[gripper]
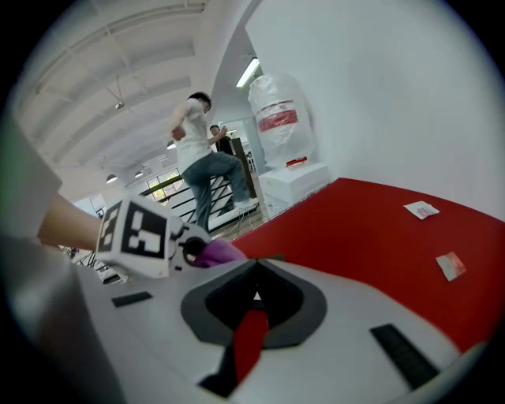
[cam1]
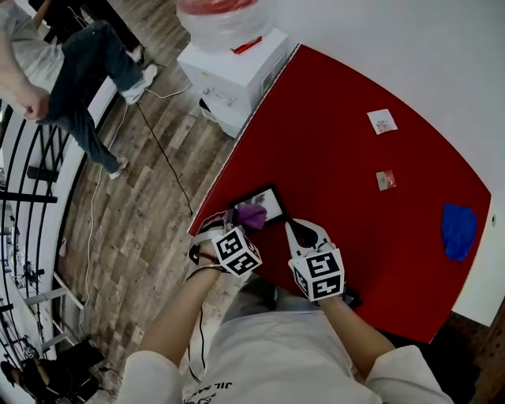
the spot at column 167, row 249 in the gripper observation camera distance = 11.1 centimeters.
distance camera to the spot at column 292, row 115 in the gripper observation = 43.0 centimeters.
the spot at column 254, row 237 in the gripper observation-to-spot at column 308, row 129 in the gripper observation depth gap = 13.5 centimeters.
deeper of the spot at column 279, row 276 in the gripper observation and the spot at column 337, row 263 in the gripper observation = The spot at column 337, row 263 in the gripper observation.
